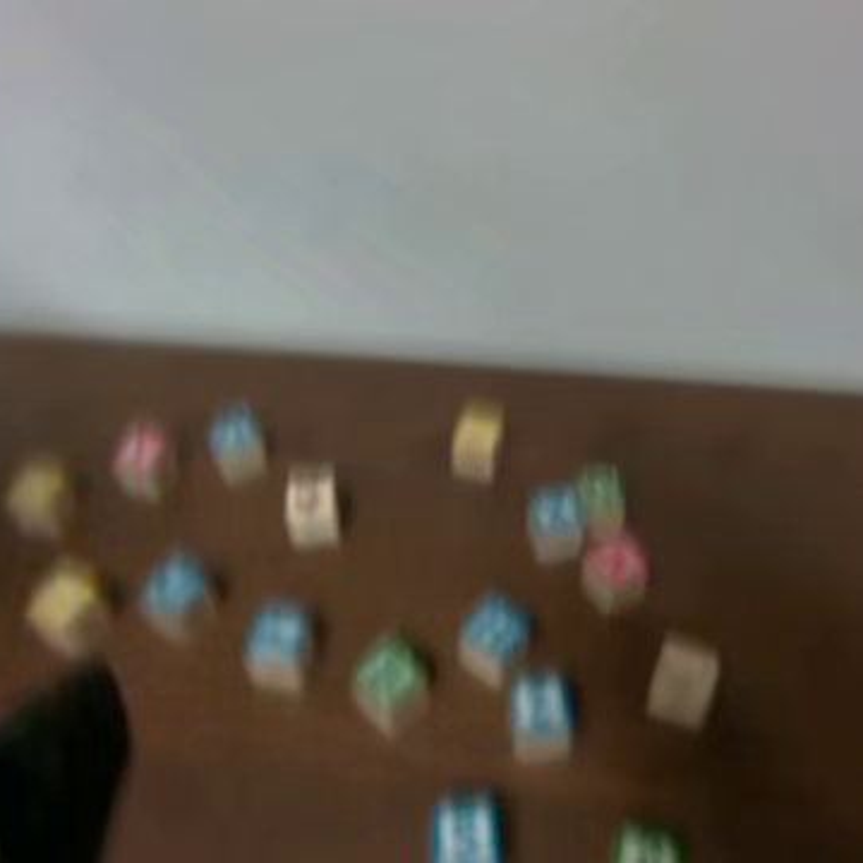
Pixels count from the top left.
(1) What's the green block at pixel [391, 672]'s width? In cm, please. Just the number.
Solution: 3.6
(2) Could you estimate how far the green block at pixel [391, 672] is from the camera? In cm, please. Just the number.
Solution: 42.9
